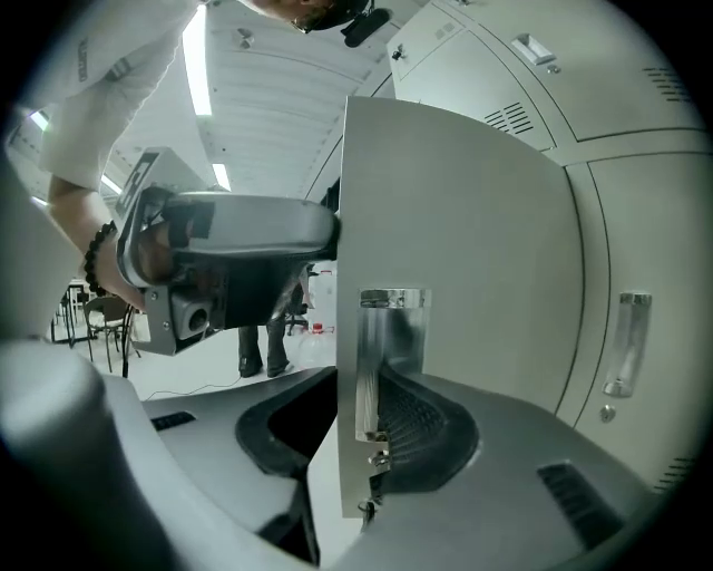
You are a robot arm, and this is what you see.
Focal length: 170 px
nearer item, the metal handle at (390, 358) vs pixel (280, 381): Pixel (280, 381)
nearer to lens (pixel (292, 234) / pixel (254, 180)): Pixel (292, 234)
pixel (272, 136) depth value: 70.2in
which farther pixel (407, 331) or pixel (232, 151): Pixel (232, 151)
